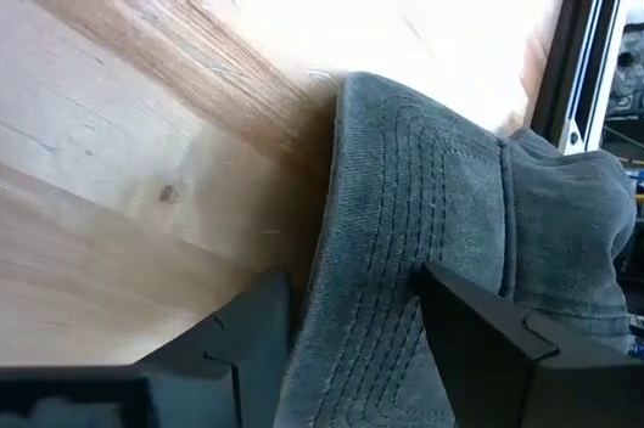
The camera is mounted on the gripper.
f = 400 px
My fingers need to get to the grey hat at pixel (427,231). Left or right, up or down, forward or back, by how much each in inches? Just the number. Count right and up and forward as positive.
[0.7, 0.5, 0.3]
